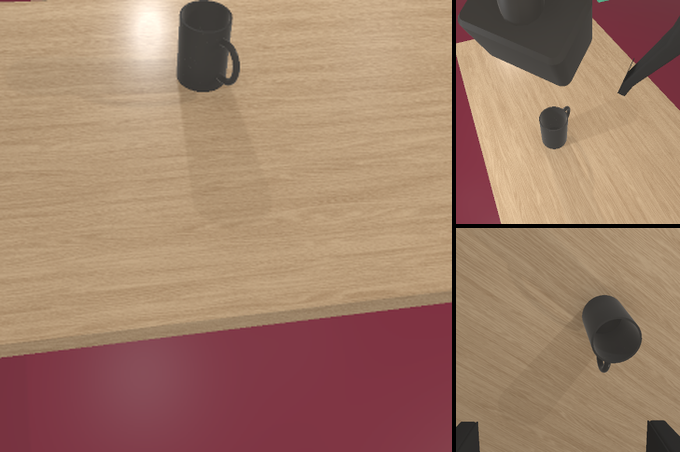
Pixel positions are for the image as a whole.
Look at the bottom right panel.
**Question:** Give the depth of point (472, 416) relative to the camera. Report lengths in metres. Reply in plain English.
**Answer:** The camera is separated from point (472, 416) by 0.566 metres.

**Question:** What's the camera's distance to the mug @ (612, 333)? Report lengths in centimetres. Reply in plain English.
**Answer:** From where the picture was taken, the mug @ (612, 333) is about 49.9 centimetres away.

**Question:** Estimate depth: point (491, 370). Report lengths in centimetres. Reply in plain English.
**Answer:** From where the picture was taken, point (491, 370) is about 52.7 centimetres away.

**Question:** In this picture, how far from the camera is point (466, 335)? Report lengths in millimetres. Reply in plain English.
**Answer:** Point (466, 335) lies at roughly 495 millimetres from the camera.

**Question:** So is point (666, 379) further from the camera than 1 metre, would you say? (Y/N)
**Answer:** N

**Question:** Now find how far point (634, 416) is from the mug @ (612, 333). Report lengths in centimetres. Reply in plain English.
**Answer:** Measured point to point, the mug @ (612, 333) and point (634, 416) are 19.9 centimetres apart.

